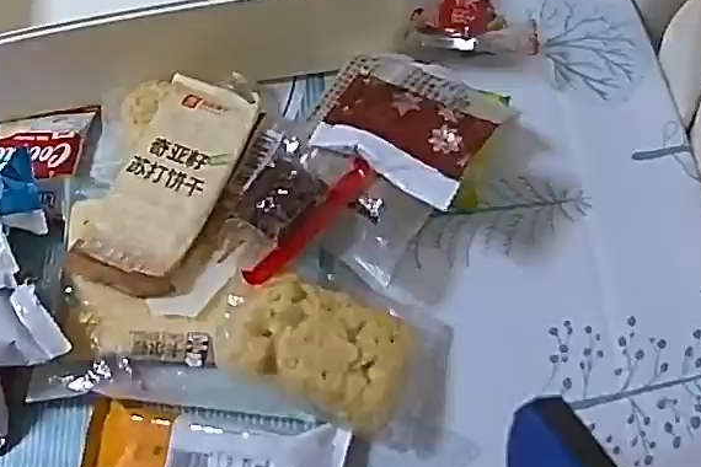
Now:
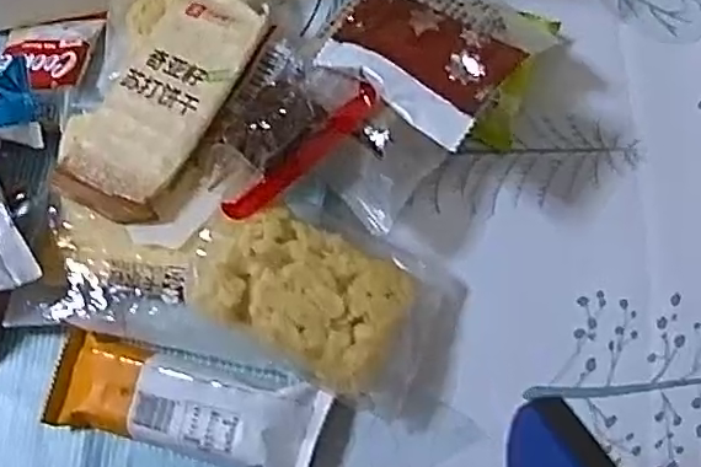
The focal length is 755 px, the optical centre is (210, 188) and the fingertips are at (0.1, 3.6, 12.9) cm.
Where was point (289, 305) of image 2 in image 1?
[311, 355]
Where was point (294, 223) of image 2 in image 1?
[304, 284]
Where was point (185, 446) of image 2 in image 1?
out of view
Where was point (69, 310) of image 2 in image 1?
[95, 381]
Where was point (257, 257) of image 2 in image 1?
[277, 316]
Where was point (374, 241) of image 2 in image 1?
[373, 295]
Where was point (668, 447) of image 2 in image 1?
[642, 444]
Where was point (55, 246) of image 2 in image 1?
[78, 322]
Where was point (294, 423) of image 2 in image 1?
[320, 461]
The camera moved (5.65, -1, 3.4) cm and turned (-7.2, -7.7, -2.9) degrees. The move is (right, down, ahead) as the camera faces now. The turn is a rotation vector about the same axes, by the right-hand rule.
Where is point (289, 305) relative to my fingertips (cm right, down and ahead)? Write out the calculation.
In image 1: (311, 355)
Lens distortion: small
Without the rotation = (311, 355) rotated by (7.2, 7.7, 2.9) degrees = (407, 268)
Parallax in x = 407 - 289 = 118 px
Pixels from centre = 407 - 210 = 197 px
Depth = (focal length · move right - pixels from centre · move ahead) / parallax = (755 · 5.65 - 197 · 3.4) / 118 = (4265.75 - 669.8) / 118 = 3595.95 / 118 = 30.5 cm
Right of the camera = (x - centre x) · depth / focal length = (289 - 210) · 30.5 / 755 = 3.2 cm
Down from the camera = (y - centre y) · depth / focal length = (305 - 188) · 30.5 / 755 = 4.7 cm
Offset = (right, down, depth) - fingertips = (3.2, 4.7, 30.5) - (0.1, 3.6, 12.9) = (3.1, 1.1, 17.6) cm
Between the fingers? no
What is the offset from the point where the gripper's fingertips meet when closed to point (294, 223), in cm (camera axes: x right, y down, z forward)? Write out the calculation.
In image 1: (304, 284)
Lens distortion: small
Without the rotation = (304, 284) rotated by (7.2, 7.7, 2.9) degrees = (406, 197)
Parallax in x = 406 - 294 = 112 px
Pixels from centre = 406 - 210 = 196 px
Depth = (focal length · move right - pixels from centre · move ahead) / parallax = (755 · 5.65 - 196 · 3.4) / 112 = (4265.75 - 666.4) / 112 = 3599.35 / 112 = 32.1 cm
Right of the camera = (x - centre x) · depth / focal length = (294 - 210) · 32.1 / 755 = 3.6 cm
Down from the camera = (y - centre y) · depth / focal length = (223 - 188) · 32.1 / 755 = 1.5 cm
Offset = (right, down, depth) - fingertips = (3.6, 1.5, 32.1) - (0.1, 3.6, 12.9) = (3.5, -2.1, 19.2) cm
Between the fingers? no
